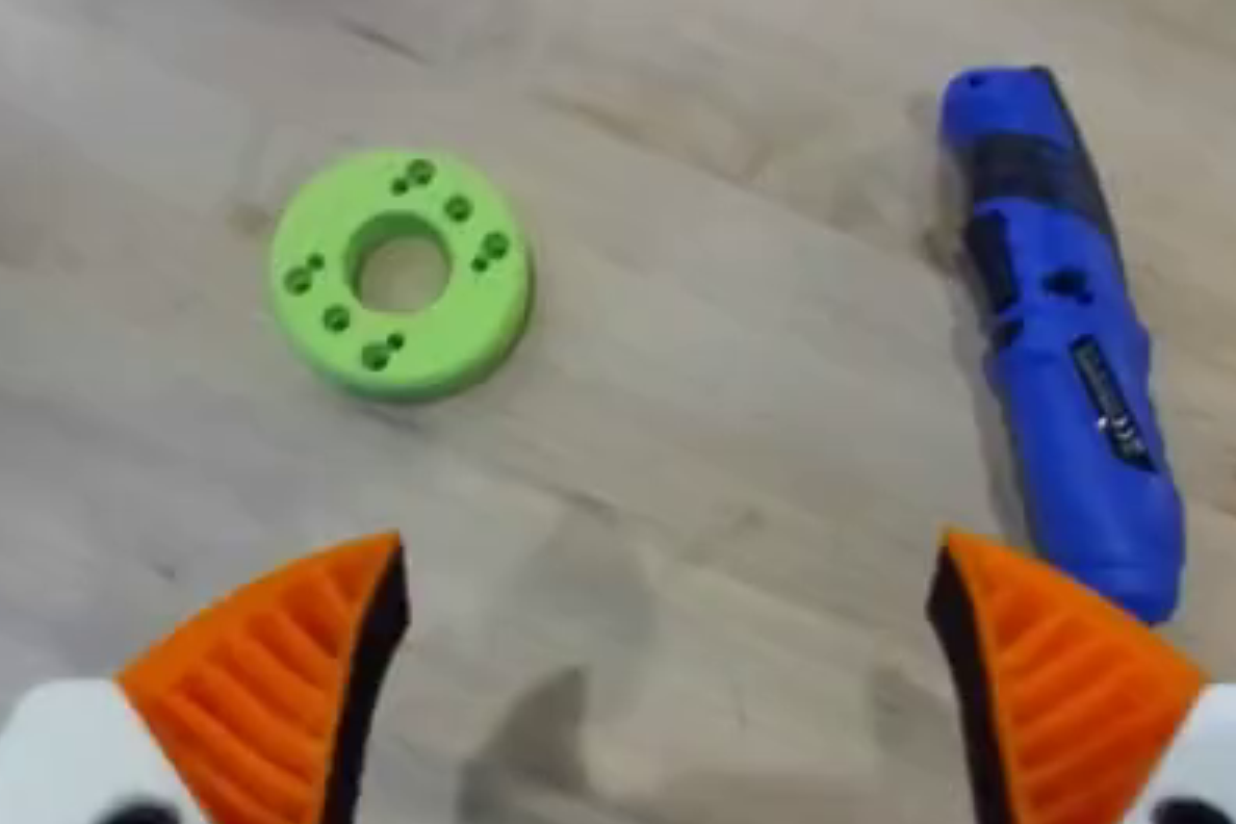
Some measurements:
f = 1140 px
> Width across the lime-green disc @ (x=385, y=198), please.
9.0 cm
> Quick one: depth of the lime-green disc @ (x=385, y=198)?
39.7 cm
